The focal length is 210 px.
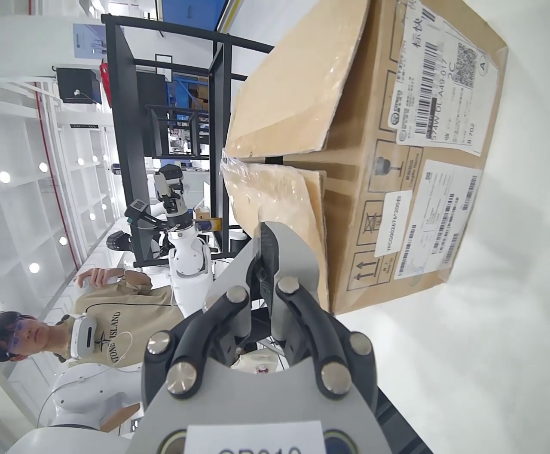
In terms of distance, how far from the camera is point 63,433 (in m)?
0.29

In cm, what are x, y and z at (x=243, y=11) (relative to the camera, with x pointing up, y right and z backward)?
(282.1, -37.6, -251.7)

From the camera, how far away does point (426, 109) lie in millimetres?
135

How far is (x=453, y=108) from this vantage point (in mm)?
145

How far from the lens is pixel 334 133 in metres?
0.14

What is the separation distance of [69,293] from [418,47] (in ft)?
18.62

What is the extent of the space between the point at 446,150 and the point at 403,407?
35.8cm

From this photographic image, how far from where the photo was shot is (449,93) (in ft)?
0.45

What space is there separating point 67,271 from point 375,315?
6.14 m

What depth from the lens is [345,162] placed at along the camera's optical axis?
139mm

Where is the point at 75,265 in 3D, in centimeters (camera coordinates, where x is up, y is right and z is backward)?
(-89.5, -440.5, -445.8)

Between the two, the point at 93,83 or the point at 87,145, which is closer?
the point at 93,83

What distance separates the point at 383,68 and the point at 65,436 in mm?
607

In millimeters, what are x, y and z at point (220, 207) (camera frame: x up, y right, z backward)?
(82, -238, -961)

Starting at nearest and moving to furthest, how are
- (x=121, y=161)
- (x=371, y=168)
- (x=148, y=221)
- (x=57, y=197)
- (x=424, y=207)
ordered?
(x=371, y=168), (x=424, y=207), (x=148, y=221), (x=121, y=161), (x=57, y=197)

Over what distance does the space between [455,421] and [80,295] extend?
120.7 cm

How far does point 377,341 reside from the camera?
329mm

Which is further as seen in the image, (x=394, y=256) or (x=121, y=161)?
(x=121, y=161)

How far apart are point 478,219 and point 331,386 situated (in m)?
0.24

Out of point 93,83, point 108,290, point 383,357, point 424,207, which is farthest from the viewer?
point 93,83

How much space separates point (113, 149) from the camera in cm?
445.7

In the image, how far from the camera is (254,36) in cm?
226.9

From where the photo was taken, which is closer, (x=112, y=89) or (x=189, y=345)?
(x=189, y=345)
